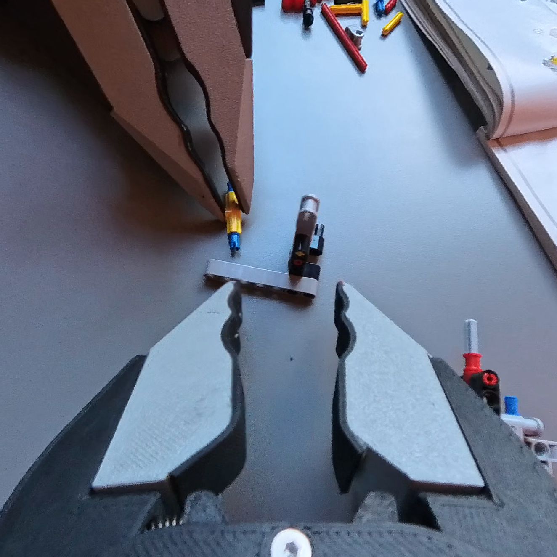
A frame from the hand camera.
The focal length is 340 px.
Question: Of the spot at pixel column 415, row 496 and the spot at pixel column 140, row 114, which lies nearer to the camera?
Answer: The spot at pixel column 415, row 496

Question: How far is the spot at pixel column 279, row 332 from where the picture was taken? In mm, please.
Answer: 160 mm

Question: So how far away from us is the spot at pixel column 510, row 71 in this picture? In mm, please.
Answer: 204 mm

Question: I want to know how far the spot at pixel column 521, row 462 is from the camera. In mm, please.
Answer: 61 mm

Question: Of the spot at pixel column 554, row 100 and the spot at pixel column 32, row 256, which one is farther from the camera?
Answer: The spot at pixel column 554, row 100

